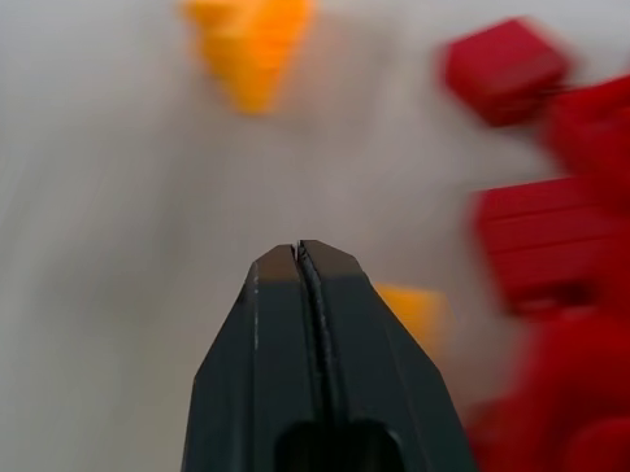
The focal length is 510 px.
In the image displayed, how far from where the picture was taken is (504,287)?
12.5 cm

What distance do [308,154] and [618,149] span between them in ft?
0.272

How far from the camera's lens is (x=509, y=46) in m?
0.157

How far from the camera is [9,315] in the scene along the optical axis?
14.4 cm

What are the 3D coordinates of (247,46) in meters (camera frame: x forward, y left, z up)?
(0.150, 0.020, 0.057)

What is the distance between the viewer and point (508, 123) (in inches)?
6.29

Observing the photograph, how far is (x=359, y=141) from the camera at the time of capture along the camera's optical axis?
0.163 metres

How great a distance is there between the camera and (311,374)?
62 millimetres

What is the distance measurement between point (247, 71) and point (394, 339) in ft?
0.377

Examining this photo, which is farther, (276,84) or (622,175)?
(276,84)

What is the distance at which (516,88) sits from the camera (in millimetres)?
150

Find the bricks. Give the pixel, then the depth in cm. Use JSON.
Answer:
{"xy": [572, 234], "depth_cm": 12.9}

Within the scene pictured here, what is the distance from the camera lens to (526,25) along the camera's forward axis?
0.160m

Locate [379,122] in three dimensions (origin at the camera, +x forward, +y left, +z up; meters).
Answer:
(0.166, -0.021, 0.037)

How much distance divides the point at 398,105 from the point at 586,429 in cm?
11.1
